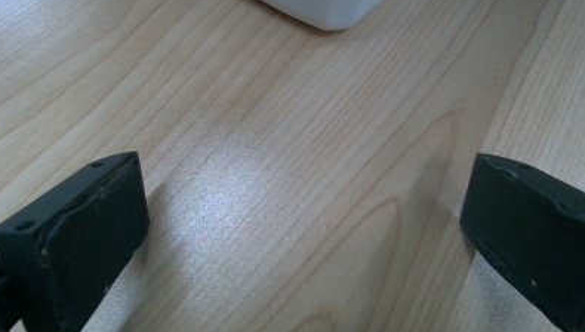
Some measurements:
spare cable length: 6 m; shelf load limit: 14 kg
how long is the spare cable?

the spare cable is 6 m long.

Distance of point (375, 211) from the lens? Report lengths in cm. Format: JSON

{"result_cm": 10.0}

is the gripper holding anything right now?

no, nothing between the jaws

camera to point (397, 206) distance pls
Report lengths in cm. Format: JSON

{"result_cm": 10.1}

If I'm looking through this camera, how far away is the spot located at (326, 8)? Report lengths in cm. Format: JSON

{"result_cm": 11.1}

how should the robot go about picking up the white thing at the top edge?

move the camera to see more of it first, then grip it gently by its sides.

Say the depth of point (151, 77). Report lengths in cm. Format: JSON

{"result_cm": 11.6}

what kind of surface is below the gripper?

a light wood-grain surface

